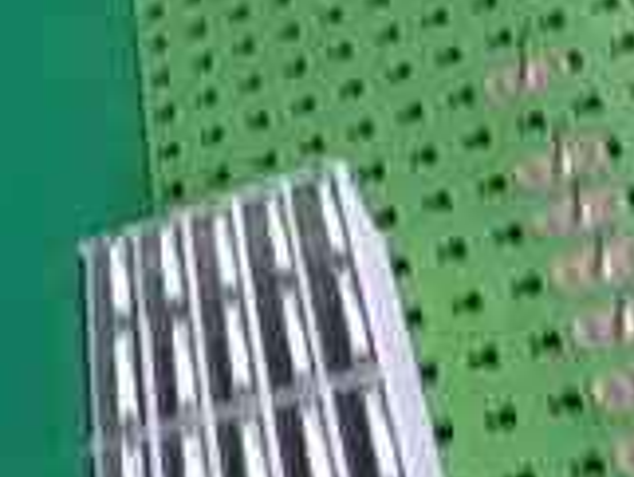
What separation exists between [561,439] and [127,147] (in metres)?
0.475

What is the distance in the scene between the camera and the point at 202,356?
1.958 ft

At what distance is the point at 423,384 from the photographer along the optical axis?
71.5 cm

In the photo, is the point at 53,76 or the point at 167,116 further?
the point at 167,116

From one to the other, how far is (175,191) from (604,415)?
0.451 meters

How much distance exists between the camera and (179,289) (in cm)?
62.3

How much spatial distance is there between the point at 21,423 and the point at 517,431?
369 mm

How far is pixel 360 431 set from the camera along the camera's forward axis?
54.6cm

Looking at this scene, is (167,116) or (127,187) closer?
(127,187)

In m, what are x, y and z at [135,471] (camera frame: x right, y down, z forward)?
(-0.124, 0.158, 0.575)

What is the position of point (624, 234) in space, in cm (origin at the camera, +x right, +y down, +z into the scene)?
(24.7, -0.4, 71.0)

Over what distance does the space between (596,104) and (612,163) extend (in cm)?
6.0

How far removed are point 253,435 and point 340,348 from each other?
81 mm

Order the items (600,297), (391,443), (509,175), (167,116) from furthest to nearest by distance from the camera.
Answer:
(167,116) → (509,175) → (600,297) → (391,443)

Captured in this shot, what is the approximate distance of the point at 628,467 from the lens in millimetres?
639

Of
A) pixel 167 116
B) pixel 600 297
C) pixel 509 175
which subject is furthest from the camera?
pixel 167 116

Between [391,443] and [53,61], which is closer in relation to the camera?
[391,443]

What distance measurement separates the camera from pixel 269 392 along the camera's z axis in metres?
0.574

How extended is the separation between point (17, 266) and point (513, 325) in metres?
0.390

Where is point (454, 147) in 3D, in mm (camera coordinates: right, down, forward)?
(124, -83, 788)

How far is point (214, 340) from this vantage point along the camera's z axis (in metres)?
0.599

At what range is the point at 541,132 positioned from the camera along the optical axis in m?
0.770

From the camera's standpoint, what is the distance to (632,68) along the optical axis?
30.30 inches
